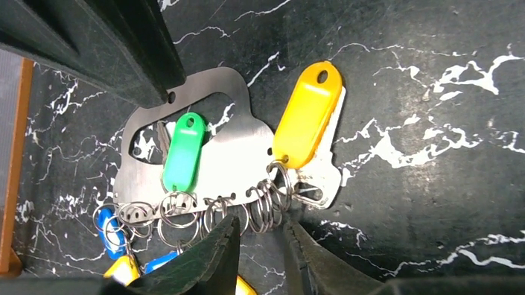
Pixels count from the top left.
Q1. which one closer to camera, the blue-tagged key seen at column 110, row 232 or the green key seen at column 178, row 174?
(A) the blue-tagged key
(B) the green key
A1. (B) the green key

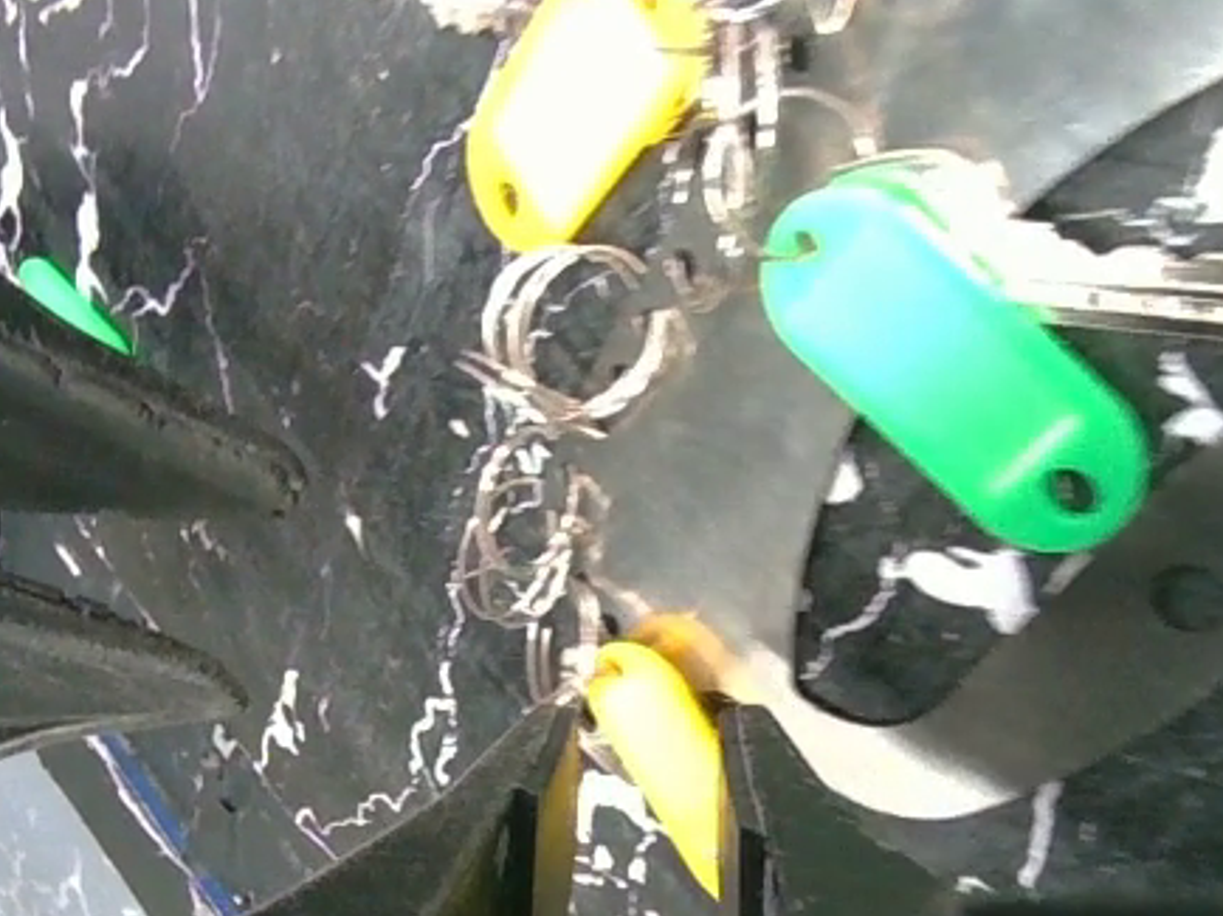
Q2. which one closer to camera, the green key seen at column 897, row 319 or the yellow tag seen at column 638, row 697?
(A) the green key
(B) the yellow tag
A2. (A) the green key

